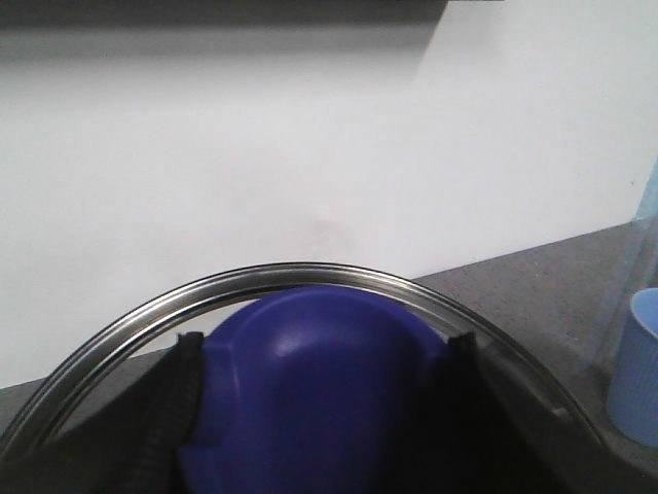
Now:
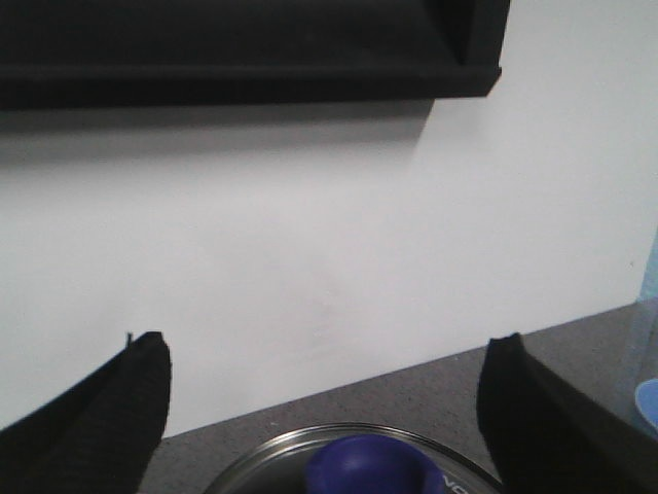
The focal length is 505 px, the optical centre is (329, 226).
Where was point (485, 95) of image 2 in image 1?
[502, 1]
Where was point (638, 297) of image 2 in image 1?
[634, 217]
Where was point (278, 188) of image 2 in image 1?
[279, 99]
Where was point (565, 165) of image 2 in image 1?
[575, 78]
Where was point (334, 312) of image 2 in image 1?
[336, 228]
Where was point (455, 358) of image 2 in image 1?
[452, 274]
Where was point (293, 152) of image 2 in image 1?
[295, 60]
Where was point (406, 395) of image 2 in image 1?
hidden
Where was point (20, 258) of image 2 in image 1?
out of view
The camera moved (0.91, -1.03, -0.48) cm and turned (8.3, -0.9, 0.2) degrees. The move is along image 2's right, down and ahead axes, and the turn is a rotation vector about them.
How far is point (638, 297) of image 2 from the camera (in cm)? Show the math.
In image 1: (634, 217)
Lens distortion: small
Corrected for the turn = (634, 217) rotated by (-8.3, 0.9, -0.2) degrees = (647, 290)
Shift in x = 647 - 638 = 9 px, too small to triangulate
Estimated depth ≈ 70.0 cm
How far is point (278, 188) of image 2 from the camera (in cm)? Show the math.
In image 1: (279, 99)
Lens distortion: small
Corrected for the turn = (279, 99) rotated by (-8.3, 0.9, -0.2) degrees = (288, 175)
Shift in y = 175 - 188 = -13 px
Pixels from centre = 175 - 226 = -51 px
Depth = (focal length × move down - pixels from centre × move ahead) / shift = (505 × (-1.03) - (-51) × (-0.48)) / (-13) = (-520.15 - 24.48) / (-13) = -544.63 / (-13) = 41.9 cm
